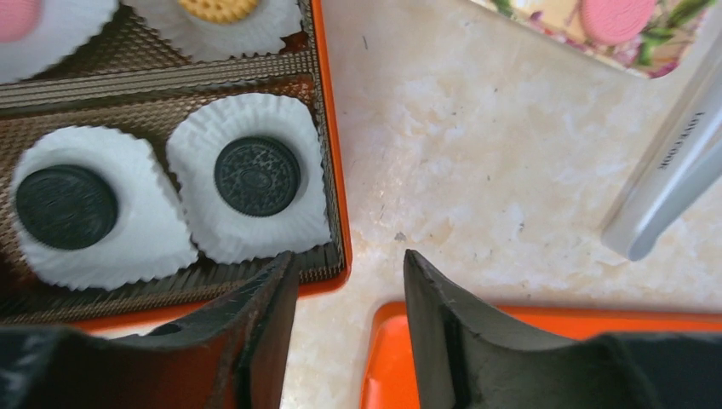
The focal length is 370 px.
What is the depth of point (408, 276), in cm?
13.7
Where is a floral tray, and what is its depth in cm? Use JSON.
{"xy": [648, 55], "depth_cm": 22.3}
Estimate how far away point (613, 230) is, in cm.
25.7
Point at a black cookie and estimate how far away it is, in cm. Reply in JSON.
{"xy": [66, 200], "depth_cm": 19.6}
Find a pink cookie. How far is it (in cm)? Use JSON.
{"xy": [615, 19], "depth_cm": 21.2}
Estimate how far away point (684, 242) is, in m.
0.274
